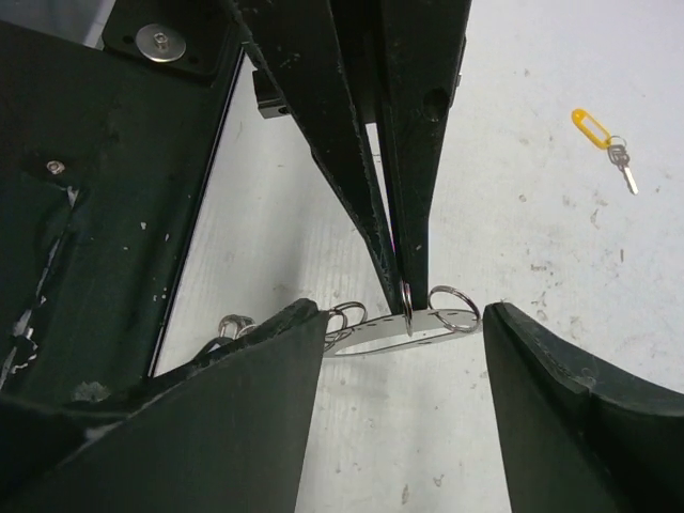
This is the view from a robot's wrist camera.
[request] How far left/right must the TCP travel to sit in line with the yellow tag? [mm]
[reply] 182 mm right, approximately.
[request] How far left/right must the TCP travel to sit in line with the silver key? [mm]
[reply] 207 mm right, approximately.
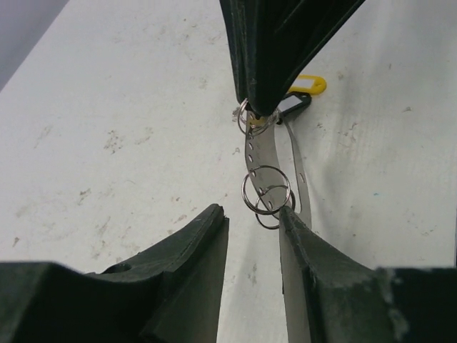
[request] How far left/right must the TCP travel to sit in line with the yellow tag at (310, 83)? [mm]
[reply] 50 mm right, approximately.
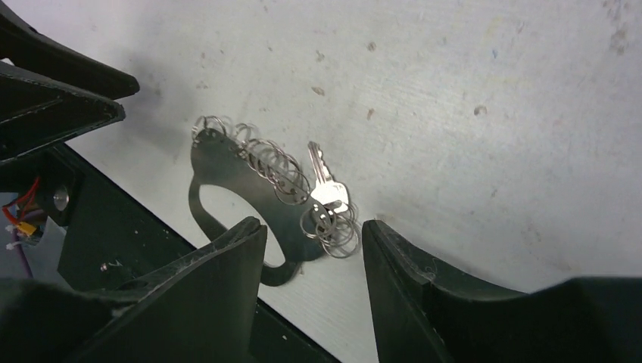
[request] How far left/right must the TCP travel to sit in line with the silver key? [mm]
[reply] 10 mm right, approximately.
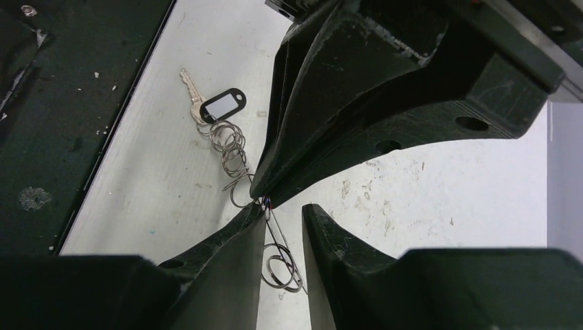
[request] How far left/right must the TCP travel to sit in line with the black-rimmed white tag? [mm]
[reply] 54 mm left, approximately.
